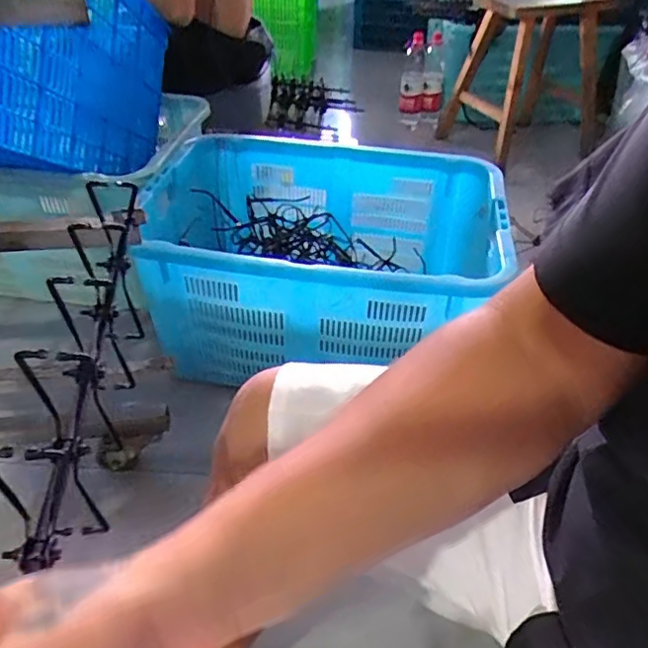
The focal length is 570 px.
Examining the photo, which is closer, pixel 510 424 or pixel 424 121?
pixel 510 424

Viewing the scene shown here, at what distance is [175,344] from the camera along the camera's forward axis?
1.09 m

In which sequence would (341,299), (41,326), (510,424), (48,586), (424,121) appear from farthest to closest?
1. (424,121)
2. (41,326)
3. (341,299)
4. (510,424)
5. (48,586)

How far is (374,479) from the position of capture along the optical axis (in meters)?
0.28

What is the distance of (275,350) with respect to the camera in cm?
100.2

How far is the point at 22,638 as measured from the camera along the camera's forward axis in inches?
8.28

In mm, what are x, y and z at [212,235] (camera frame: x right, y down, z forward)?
(-239, -190, 1223)

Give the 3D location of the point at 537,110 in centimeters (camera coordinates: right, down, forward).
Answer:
(81.8, -81.8, 217.6)

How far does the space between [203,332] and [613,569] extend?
2.680ft

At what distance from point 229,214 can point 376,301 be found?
1.674 ft

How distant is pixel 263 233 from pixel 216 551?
1.01m

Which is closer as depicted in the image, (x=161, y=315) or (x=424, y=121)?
(x=161, y=315)

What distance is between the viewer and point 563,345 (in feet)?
0.98

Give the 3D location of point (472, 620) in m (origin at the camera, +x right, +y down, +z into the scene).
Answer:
(0.127, 0.254, 0.488)

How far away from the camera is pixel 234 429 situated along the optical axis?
1.931ft

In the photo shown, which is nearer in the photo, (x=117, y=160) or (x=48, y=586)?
(x=48, y=586)

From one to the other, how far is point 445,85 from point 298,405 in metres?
1.86

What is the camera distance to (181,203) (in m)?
1.16

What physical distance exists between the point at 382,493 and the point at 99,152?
1155 mm

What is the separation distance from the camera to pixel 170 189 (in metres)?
1.13

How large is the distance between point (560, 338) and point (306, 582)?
0.18 m

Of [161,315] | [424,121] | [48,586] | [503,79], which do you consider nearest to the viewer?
[48,586]

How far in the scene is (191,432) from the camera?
1.05m
